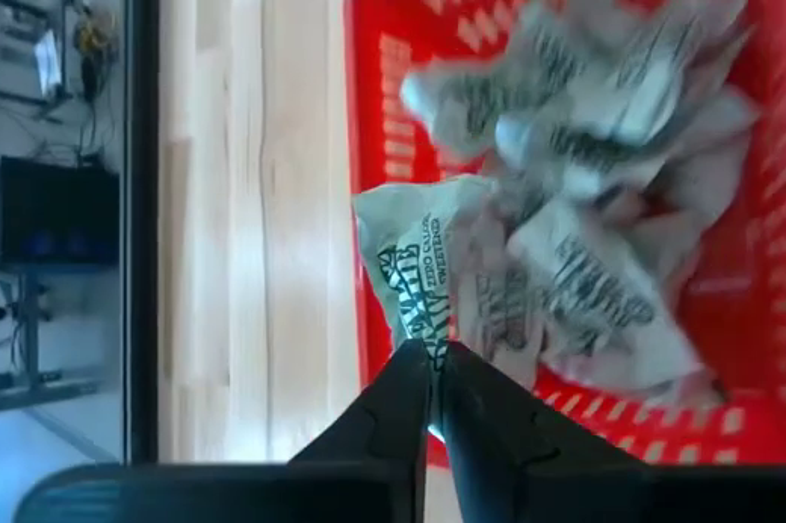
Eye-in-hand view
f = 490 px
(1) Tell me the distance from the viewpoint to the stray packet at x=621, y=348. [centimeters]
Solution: 13.7 cm, roughly.
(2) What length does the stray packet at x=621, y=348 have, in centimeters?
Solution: around 5.7 cm
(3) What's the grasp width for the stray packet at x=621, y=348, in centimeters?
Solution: Roughly 3.3 cm.
